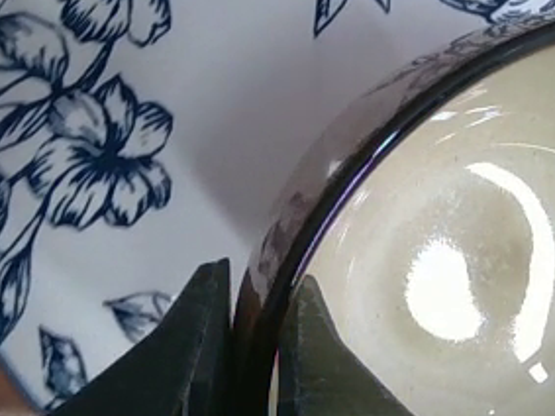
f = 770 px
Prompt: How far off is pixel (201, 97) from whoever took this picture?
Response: approximately 181 mm

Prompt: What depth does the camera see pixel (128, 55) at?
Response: approximately 170 mm

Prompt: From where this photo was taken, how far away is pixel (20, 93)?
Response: approximately 157 mm

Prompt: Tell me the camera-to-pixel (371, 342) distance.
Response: approximately 176 mm

